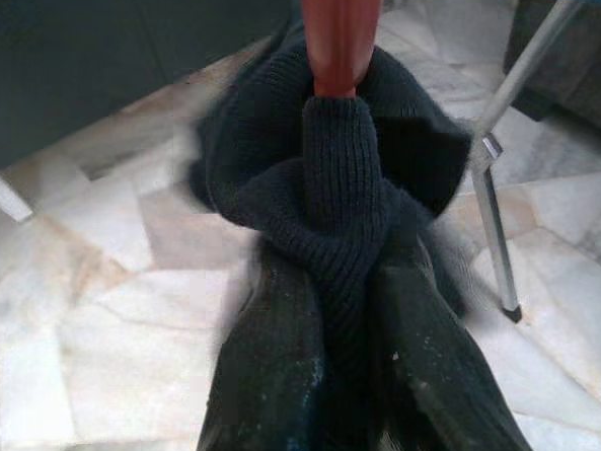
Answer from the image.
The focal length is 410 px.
depth from camera for the spot at pixel x=50, y=431
A. 25.4 inches B. 48.3 inches C. 174.4 inches D. 91.8 inches
Answer: A. 25.4 inches
How much depth separates the spot at pixel x=444, y=314 from the spot at pixel x=589, y=422?
A. 8.4 inches B. 5.1 inches C. 22.9 inches D. 13.9 inches
Answer: C. 22.9 inches
Give the range difference of the spot at pixel x=430, y=171 relative to the spot at pixel x=378, y=203.
Answer: 1.0 inches
Give the depth of the spot at pixel x=388, y=221 relative to the camera.
A. 4.4 inches B. 3.0 inches C. 6.4 inches D. 2.0 inches
Answer: B. 3.0 inches
What distance is the spot at pixel x=360, y=275 from the camera at?
A. 2.8 inches B. 4.1 inches C. 6.0 inches D. 1.9 inches
Answer: A. 2.8 inches
